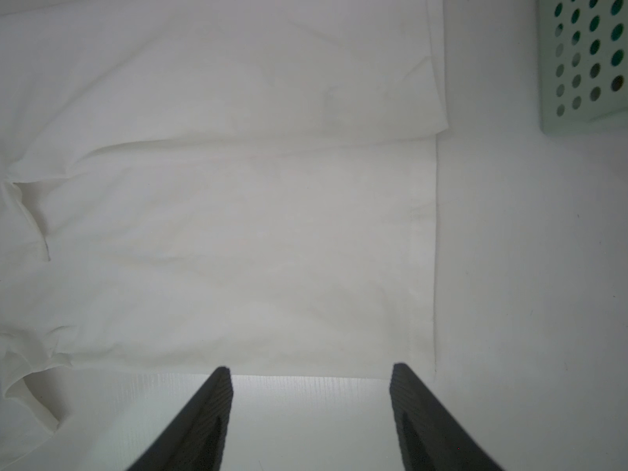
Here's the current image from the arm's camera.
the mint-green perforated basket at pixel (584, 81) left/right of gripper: Right
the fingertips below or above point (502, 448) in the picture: Above
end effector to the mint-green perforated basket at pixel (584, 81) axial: 15.5 cm
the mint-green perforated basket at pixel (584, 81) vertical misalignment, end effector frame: Up 9.4 cm
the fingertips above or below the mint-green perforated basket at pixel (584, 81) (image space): Below
